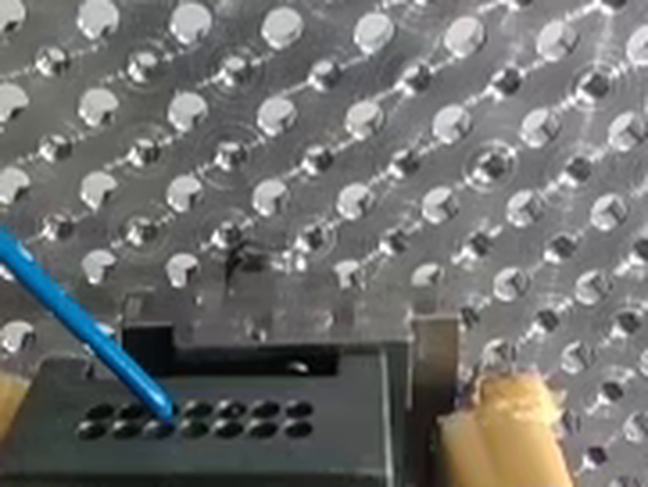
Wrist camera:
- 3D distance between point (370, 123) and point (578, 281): 0.07 meters.
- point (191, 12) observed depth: 0.24 meters.
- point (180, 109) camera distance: 0.25 meters.
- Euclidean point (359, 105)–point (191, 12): 0.04 meters.
